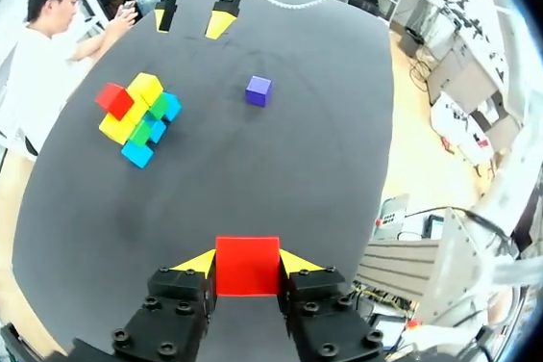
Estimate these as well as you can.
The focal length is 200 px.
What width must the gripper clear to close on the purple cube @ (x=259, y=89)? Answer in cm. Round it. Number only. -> 4
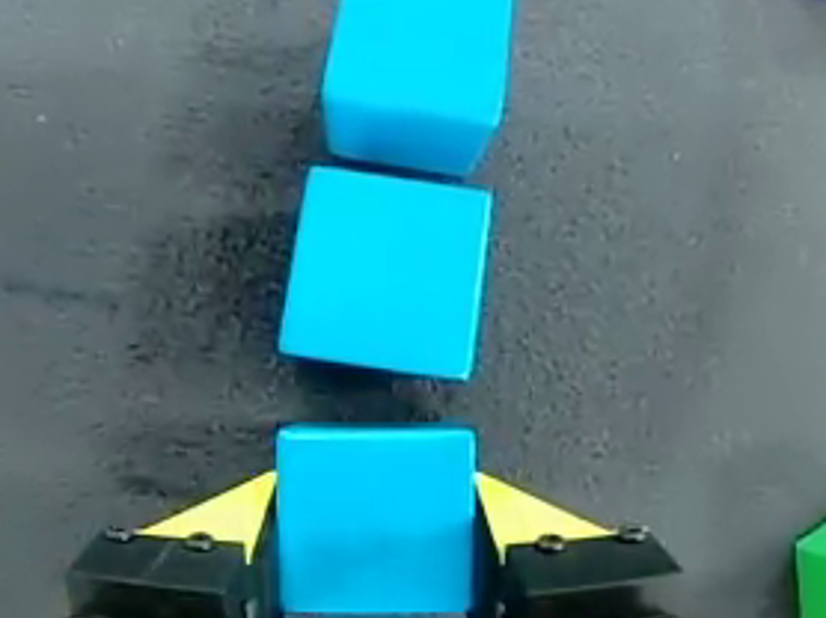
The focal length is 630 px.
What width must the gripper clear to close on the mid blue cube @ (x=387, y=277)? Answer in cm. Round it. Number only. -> 3
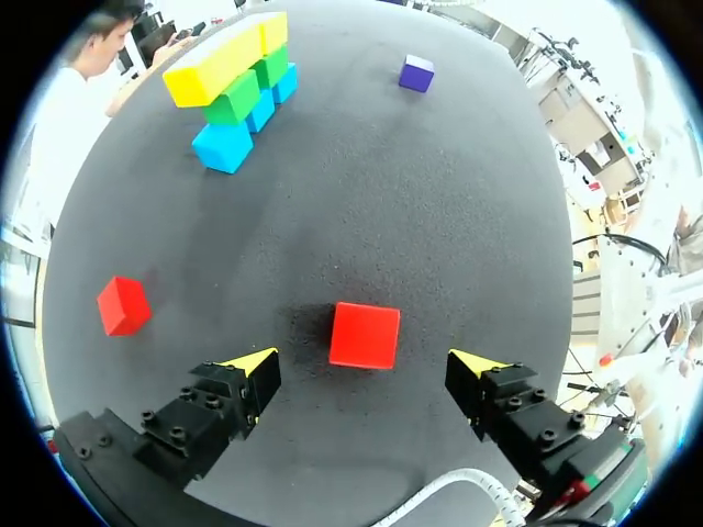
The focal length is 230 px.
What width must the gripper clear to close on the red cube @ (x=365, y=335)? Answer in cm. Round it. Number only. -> 3
